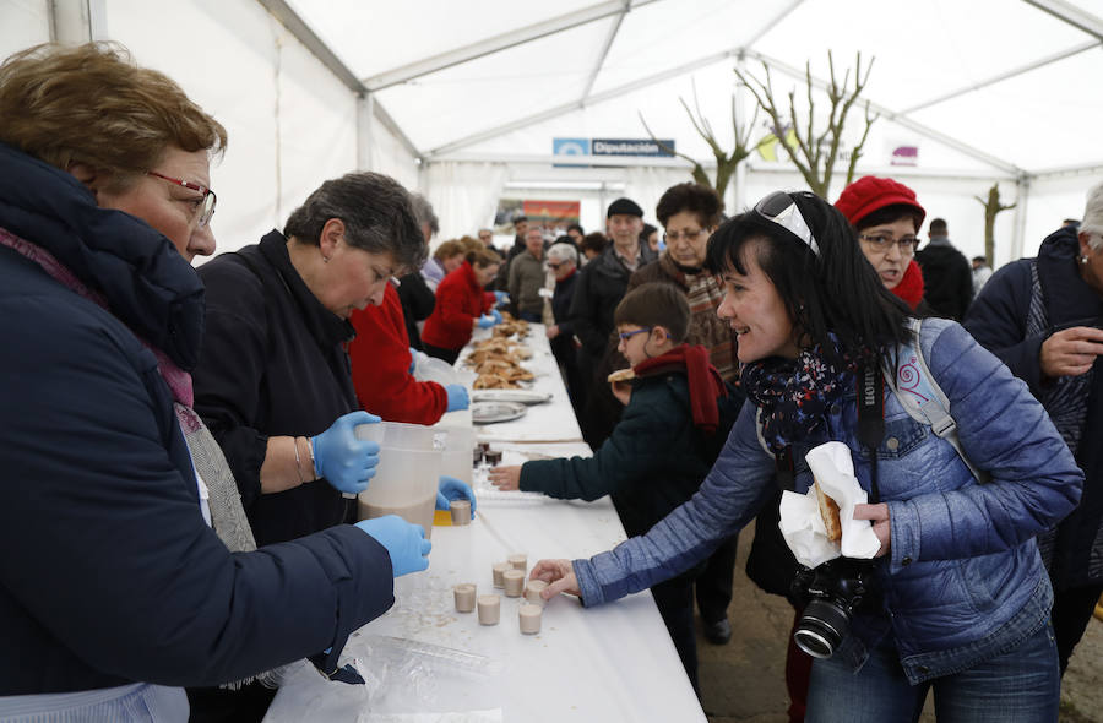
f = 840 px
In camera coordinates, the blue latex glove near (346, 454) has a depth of 1.45 m.
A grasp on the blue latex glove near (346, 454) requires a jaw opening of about 0.12 m.
